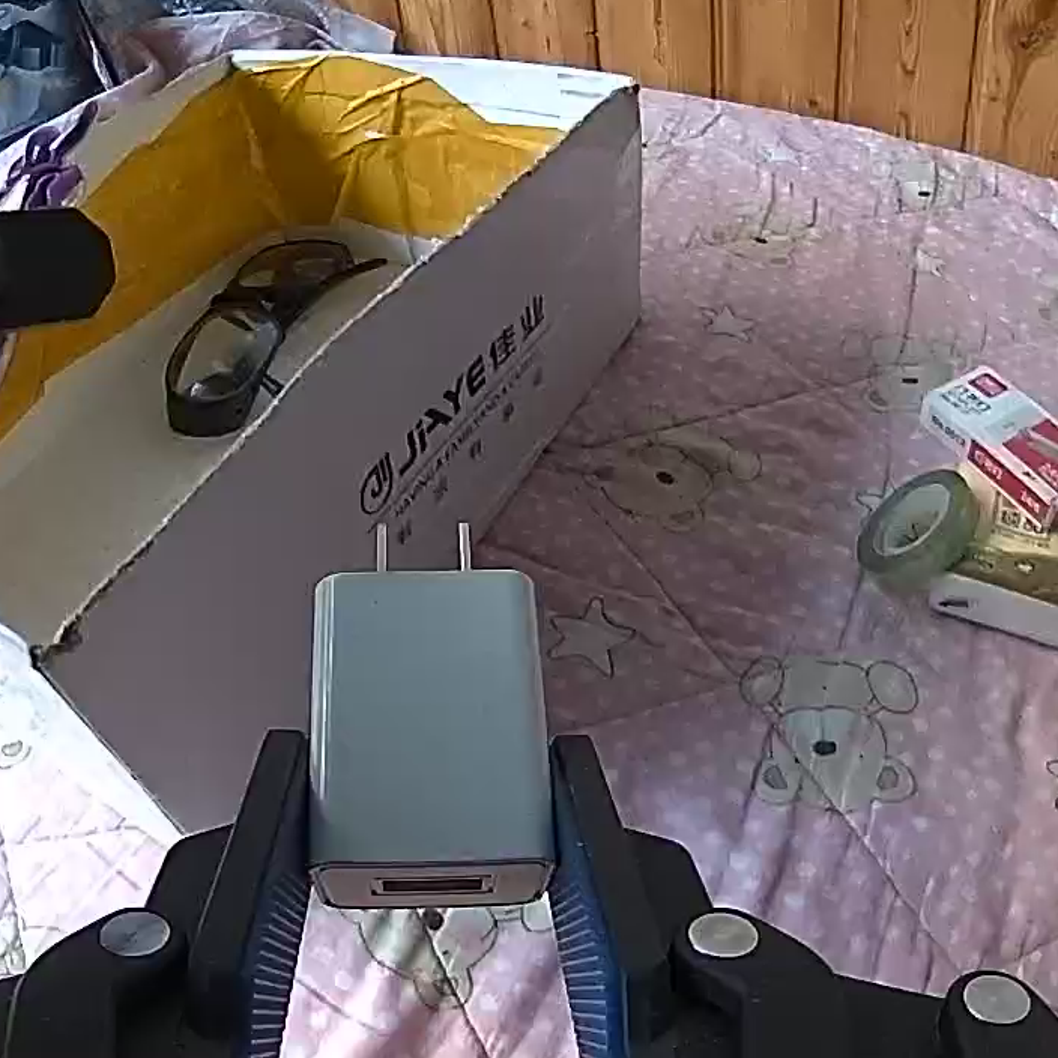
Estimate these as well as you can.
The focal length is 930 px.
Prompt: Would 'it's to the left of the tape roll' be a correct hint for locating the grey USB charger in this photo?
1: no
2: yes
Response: 2

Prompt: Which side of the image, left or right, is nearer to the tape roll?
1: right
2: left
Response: 1

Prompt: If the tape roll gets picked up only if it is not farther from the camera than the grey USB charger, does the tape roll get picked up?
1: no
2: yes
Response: 1

